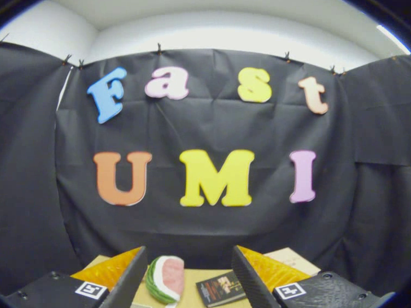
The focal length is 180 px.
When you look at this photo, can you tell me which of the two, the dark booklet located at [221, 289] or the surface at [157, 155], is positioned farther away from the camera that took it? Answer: the surface at [157, 155]
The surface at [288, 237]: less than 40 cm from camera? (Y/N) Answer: N
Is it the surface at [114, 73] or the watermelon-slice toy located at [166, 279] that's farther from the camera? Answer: the surface at [114, 73]
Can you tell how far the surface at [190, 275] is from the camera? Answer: approx. 63.0 cm
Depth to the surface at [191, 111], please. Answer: approx. 86.9 cm
